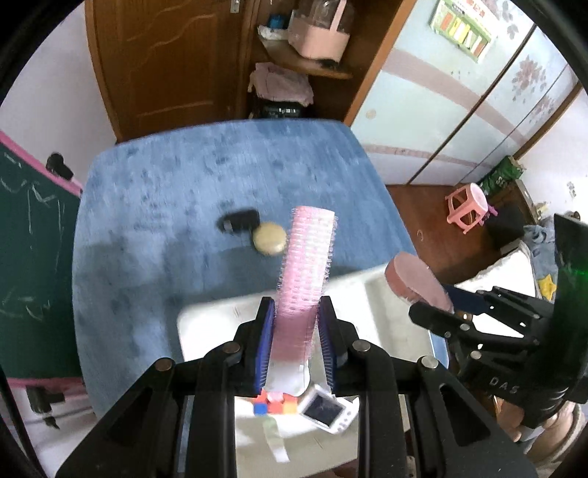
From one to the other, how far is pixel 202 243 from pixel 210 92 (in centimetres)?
119.8

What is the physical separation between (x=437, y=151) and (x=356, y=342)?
4.939 feet

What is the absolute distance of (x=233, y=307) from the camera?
0.761ft

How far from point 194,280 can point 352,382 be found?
294 millimetres

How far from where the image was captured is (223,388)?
0.183 feet

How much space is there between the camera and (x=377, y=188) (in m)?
0.454

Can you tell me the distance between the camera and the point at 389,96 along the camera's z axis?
702mm

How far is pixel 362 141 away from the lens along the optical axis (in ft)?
3.131

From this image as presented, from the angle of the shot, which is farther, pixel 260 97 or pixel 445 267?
pixel 445 267

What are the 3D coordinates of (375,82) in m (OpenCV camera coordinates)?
(0.294, -0.596, 0.630)

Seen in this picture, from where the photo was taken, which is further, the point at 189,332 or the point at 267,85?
the point at 267,85

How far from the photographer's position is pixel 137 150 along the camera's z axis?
0.368 metres

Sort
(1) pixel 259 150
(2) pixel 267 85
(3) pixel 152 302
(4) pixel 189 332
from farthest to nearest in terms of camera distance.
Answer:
(2) pixel 267 85, (1) pixel 259 150, (3) pixel 152 302, (4) pixel 189 332

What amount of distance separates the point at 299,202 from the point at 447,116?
1.062 m

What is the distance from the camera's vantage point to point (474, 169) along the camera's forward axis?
1434 mm

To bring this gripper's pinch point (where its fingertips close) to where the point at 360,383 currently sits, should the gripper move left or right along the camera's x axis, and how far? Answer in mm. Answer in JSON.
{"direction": "right", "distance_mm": 22}

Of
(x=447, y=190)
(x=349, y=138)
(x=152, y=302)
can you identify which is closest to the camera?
(x=152, y=302)

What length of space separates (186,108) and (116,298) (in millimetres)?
1294

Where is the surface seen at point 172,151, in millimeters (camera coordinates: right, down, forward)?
(-251, -194, 385)

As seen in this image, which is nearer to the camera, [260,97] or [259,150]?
[259,150]

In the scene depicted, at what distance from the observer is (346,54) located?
2.025 feet

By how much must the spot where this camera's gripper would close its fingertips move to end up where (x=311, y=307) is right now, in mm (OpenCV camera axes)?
(9, -3, -17)

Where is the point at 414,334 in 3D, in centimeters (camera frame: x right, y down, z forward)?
(17.9, 13.2, 28.7)

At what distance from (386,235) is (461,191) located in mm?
1593

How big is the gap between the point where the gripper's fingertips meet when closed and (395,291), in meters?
0.079

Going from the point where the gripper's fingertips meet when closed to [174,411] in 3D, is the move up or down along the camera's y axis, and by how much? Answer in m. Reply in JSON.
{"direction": "down", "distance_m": 0.017}

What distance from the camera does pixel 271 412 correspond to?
0.701ft
